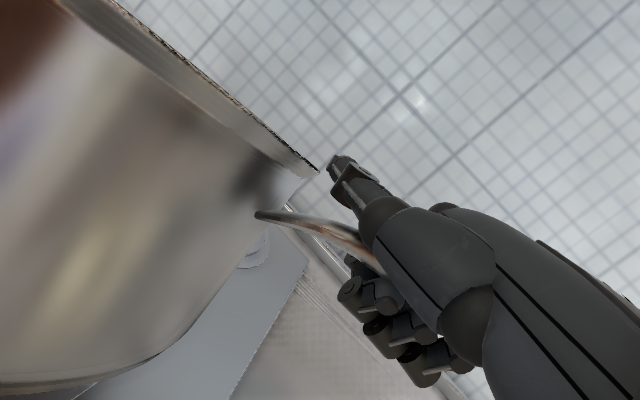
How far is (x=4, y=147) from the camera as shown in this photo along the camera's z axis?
0.062 meters

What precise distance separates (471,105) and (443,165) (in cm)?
9.0

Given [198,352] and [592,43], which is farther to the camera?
[592,43]

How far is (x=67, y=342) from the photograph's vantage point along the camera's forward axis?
0.084 meters

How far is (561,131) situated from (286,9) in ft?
1.380

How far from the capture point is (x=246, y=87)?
51.5 centimetres

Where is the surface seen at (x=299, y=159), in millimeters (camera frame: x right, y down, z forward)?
(-6, -12, 102)

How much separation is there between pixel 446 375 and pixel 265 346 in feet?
1.222

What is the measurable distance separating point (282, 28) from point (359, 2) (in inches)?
4.55

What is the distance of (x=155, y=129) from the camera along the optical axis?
0.072 m

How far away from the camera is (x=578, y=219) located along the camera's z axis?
1.541 feet

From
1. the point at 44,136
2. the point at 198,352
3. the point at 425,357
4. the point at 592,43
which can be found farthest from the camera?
the point at 592,43

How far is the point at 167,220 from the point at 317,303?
0.331m

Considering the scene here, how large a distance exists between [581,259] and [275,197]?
532 millimetres

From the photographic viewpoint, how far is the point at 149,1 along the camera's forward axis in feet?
1.710

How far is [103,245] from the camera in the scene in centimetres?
7.7

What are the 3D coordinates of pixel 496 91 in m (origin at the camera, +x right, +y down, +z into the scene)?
(0.243, -0.149, 0.465)

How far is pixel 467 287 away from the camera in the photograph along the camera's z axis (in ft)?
0.243

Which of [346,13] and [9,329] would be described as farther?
[346,13]

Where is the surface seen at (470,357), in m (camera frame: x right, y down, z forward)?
(0.032, 0.034, 0.072)

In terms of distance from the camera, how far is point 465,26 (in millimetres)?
462

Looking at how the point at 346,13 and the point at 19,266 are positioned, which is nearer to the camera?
the point at 19,266

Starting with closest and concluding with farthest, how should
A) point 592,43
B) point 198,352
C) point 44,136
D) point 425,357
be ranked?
point 44,136 → point 425,357 → point 198,352 → point 592,43
